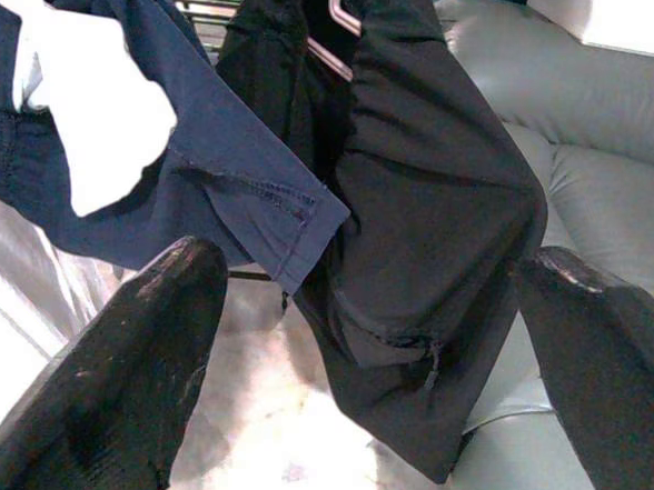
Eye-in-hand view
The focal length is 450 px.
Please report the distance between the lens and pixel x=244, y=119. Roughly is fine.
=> 26 cm
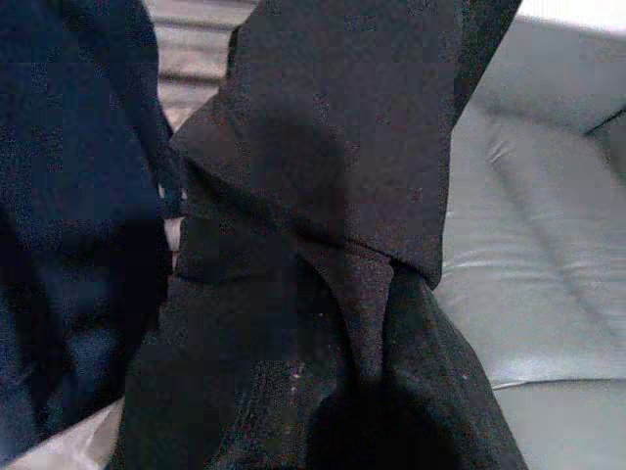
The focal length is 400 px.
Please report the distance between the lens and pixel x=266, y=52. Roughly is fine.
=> 9 cm
